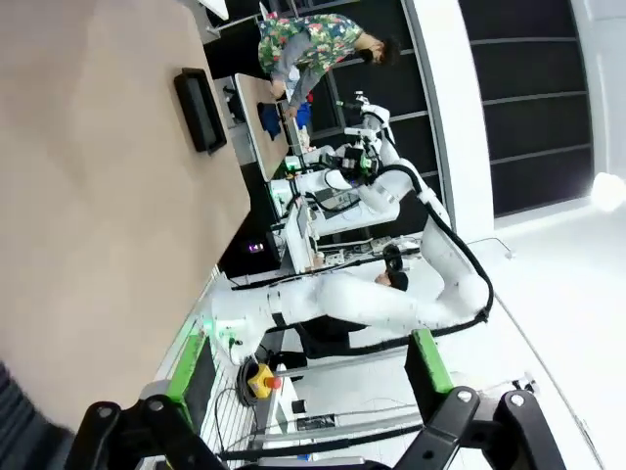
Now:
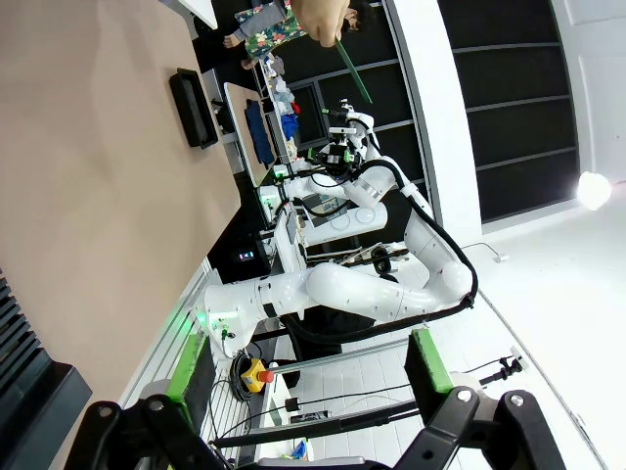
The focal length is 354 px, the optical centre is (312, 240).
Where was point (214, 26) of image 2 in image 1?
[225, 17]
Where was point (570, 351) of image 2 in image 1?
[578, 353]
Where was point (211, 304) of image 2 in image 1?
[219, 311]
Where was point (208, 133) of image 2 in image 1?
[217, 136]
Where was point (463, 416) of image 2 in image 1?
on the gripper
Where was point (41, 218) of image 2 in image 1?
[29, 262]
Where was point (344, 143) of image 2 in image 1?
[361, 146]
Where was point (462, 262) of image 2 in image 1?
[478, 275]
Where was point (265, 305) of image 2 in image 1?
[274, 315]
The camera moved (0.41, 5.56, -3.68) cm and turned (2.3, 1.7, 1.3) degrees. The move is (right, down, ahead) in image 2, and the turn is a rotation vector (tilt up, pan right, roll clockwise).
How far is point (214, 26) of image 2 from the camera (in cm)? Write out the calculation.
Match in image 1: (225, 17)
Lens distortion: too large to triangulate
Estimated depth ≈ 122.2 cm
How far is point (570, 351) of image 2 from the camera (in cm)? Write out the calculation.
Match in image 1: (578, 353)
Lens distortion: too large to triangulate
Estimated depth ≈ 247.7 cm
